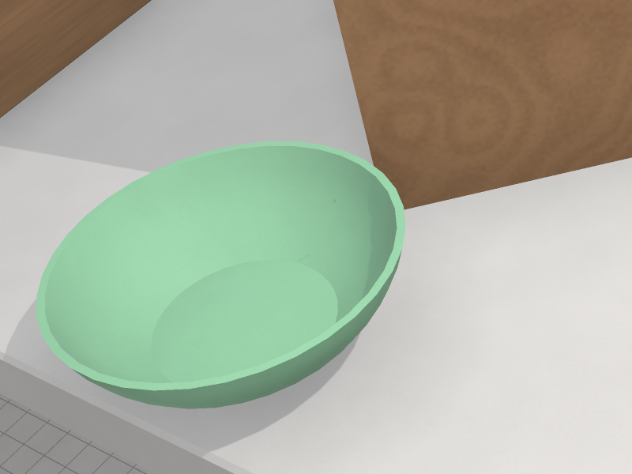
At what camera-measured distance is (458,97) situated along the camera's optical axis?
0.445 metres

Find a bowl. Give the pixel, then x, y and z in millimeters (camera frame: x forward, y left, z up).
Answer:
[223,274], at (461, 35, -14)

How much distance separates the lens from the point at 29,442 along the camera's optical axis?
1785 millimetres

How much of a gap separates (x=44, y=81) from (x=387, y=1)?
0.258m

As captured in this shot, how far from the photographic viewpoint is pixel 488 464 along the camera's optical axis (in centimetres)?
36.5

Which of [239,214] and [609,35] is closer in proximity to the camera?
[609,35]

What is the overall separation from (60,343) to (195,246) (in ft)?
0.269

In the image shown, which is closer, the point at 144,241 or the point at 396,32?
the point at 396,32

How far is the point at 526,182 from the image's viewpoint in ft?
1.539

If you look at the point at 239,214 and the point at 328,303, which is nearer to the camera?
the point at 328,303

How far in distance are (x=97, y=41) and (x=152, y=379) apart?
27.8 centimetres

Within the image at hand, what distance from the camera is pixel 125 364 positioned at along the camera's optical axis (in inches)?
16.62

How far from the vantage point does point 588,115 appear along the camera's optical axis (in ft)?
1.488

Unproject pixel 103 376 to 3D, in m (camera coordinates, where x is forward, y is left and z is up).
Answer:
(0.379, 0.066, -0.043)

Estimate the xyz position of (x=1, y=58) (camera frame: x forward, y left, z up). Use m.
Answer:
(0.596, 0.153, 0.087)

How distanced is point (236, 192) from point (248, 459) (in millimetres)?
118

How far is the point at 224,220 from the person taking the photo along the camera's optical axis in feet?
1.536

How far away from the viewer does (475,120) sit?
0.451 m
